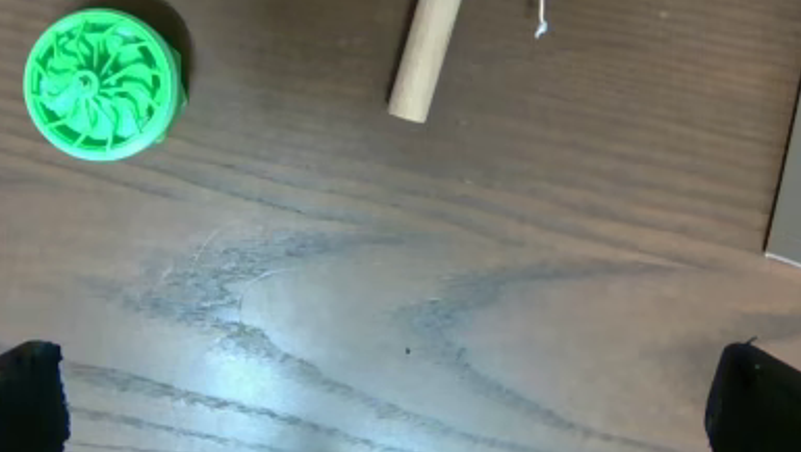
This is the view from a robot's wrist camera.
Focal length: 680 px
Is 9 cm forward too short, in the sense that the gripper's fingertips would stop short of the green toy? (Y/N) Y
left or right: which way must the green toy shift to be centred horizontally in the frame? right
